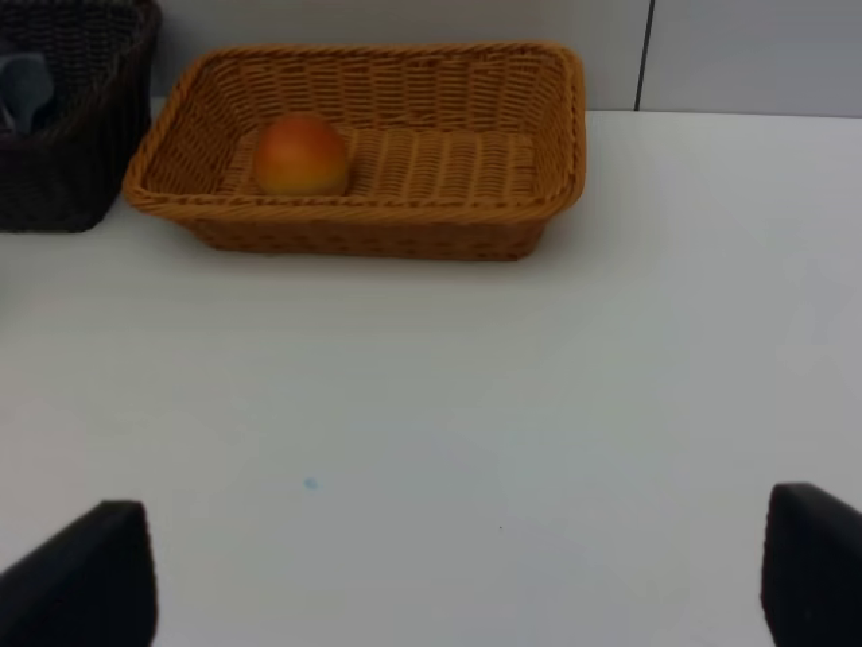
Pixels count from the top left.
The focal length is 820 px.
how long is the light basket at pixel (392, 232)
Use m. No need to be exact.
Approx. 0.30 m.
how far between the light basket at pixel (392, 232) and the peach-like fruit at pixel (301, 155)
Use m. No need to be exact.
Approx. 0.09 m.
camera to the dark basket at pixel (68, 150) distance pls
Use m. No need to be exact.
Approx. 0.54 m.
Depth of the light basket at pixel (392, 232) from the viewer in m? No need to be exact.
Approx. 0.54 m.
